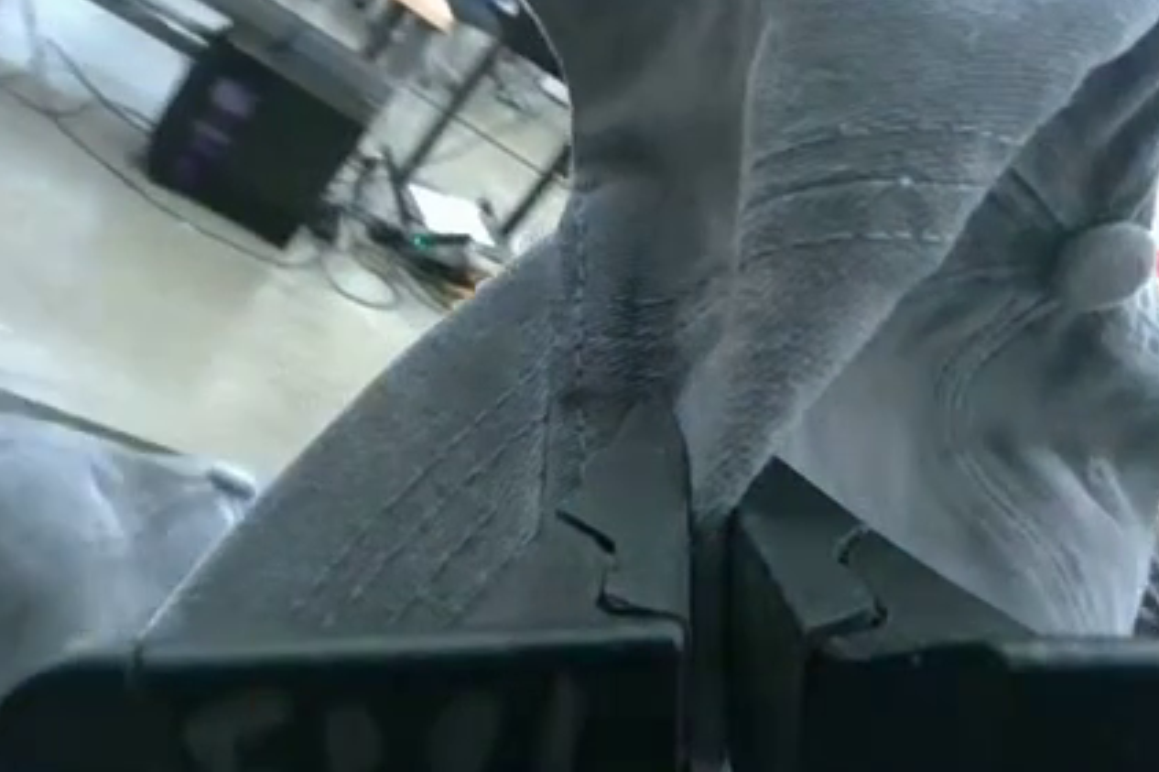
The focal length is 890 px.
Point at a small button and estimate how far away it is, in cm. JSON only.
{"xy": [1094, 267], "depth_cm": 12.0}
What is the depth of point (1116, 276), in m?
0.119
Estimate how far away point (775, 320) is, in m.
0.092
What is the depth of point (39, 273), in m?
2.106
